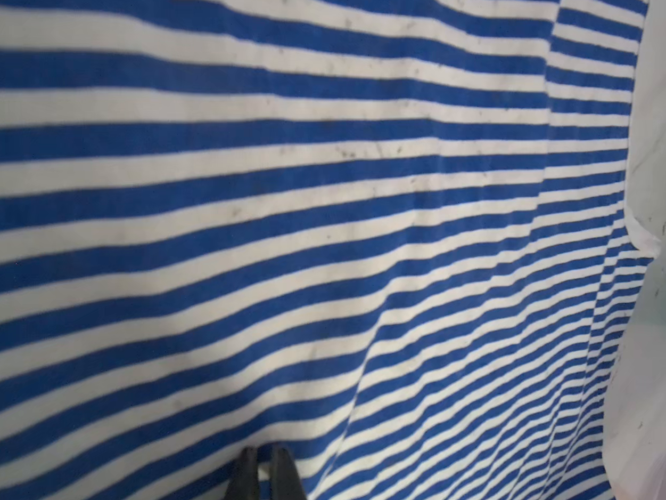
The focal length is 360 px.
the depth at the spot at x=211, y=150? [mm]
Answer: The camera is 69 millimeters from the spot at x=211, y=150.
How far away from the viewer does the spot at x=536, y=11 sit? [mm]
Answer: Depth: 127 millimeters.
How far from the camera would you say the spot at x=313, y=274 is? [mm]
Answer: Its depth is about 92 millimeters.
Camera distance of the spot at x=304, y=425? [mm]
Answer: It's about 101 millimeters away.
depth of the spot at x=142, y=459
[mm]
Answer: 73 millimeters.
